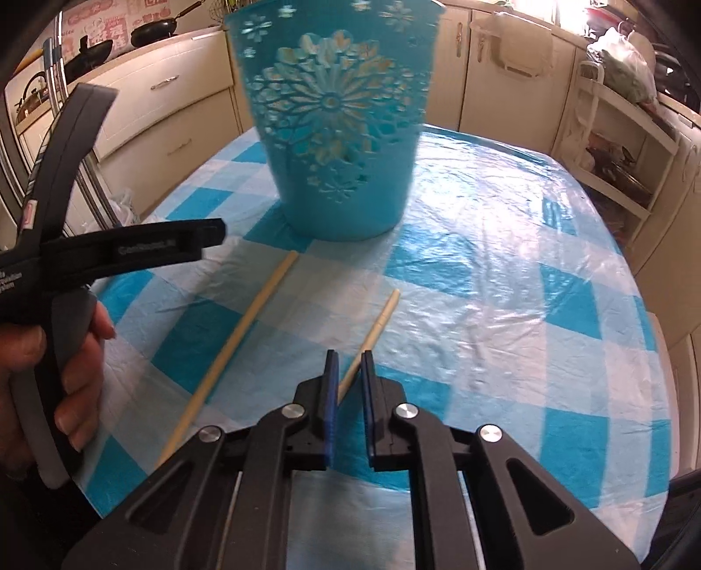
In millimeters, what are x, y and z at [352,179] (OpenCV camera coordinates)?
(2, -64, 142)

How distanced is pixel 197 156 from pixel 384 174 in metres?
1.31

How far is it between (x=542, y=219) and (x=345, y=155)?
19.7cm

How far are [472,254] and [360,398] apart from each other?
125 millimetres

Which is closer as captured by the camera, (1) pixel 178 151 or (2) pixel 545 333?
(2) pixel 545 333

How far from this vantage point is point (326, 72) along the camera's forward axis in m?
0.09

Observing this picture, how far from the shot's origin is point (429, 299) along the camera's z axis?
15.4 cm

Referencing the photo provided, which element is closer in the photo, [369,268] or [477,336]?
[477,336]

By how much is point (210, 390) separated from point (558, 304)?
0.22m

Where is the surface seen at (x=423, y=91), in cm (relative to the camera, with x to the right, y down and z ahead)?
(4.0, -11.0, 11.3)

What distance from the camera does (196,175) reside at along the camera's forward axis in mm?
264

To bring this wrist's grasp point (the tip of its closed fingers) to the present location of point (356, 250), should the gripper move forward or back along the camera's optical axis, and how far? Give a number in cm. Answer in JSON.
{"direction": "forward", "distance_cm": 5.0}

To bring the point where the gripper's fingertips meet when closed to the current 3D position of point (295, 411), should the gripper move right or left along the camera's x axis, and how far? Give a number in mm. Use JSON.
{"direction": "left", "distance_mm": 18}

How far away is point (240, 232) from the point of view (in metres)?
0.20

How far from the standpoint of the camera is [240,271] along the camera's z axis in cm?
17.1

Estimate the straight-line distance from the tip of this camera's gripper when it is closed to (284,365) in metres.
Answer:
0.03

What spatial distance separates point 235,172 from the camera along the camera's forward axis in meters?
0.26

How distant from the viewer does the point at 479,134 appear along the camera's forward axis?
78.4 centimetres

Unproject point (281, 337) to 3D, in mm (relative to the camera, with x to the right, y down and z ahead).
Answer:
(-37, 23, 141)

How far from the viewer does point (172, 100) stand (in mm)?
717

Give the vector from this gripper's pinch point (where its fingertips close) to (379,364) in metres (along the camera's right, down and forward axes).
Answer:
(0.014, -0.001, 0.001)

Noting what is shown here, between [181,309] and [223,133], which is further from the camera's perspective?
[223,133]

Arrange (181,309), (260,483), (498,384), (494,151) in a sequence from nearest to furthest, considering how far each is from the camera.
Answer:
1. (260,483)
2. (498,384)
3. (181,309)
4. (494,151)

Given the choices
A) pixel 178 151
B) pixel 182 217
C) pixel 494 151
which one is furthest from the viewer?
pixel 178 151

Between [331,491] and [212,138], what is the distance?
1465 millimetres

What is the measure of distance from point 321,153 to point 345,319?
0.298ft

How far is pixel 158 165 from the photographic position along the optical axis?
0.84 meters
